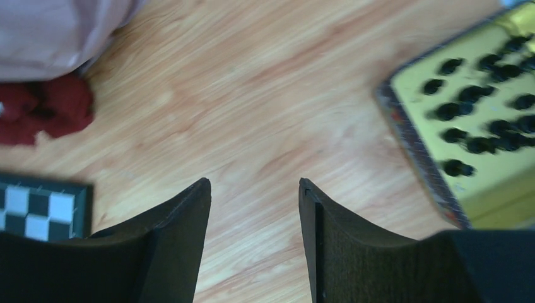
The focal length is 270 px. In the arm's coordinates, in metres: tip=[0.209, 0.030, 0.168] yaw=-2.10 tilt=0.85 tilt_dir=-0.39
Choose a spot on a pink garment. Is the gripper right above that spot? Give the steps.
Pink garment: pixel (56, 31)
Going straight down, the gripper lands at: (282, 163)
Gap right in the image ≈ -0.206 m
Gap up in the image ≈ 0.127 m
Image right, in the arm's axes = (cos(yaw), sin(yaw)) = (cos(-2.10), sin(-2.10)) = (-0.505, -0.863)
Image up, in the arm's axes = (-sin(yaw), cos(yaw)) = (0.863, -0.505)
Move = gap right × image right + gap up × image up = -0.206 × (-0.505, -0.863) + 0.127 × (0.863, -0.505) = (0.214, 0.114) m
New position = tip + move = (0.209, 0.030) + (0.214, 0.114) = (0.423, 0.144) m
Distance to move = √(0.214² + 0.114²) = 0.242 m
Lined up (within 0.02 m)? 0.242 ≥ 0.02, so no
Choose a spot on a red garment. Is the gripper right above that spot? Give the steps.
Red garment: pixel (47, 105)
Going straight down, the gripper lands at: (282, 163)
Gap right in the image ≈ -0.249 m
Gap up in the image ≈ 0.063 m
Image right, in the arm's axes = (cos(yaw), sin(yaw)) = (cos(-2.10), sin(-2.10)) = (-0.505, -0.863)
Image up, in the arm's axes = (-sin(yaw), cos(yaw)) = (0.863, -0.505)
Move = gap right × image right + gap up × image up = -0.249 × (-0.505, -0.863) + 0.063 × (0.863, -0.505) = (0.180, 0.183) m
New position = tip + move = (0.209, 0.030) + (0.180, 0.183) = (0.389, 0.213) m
Distance to move = √(0.180² + 0.183²) = 0.257 m
Lined up (within 0.02 m)? 0.257 ≥ 0.02, so no
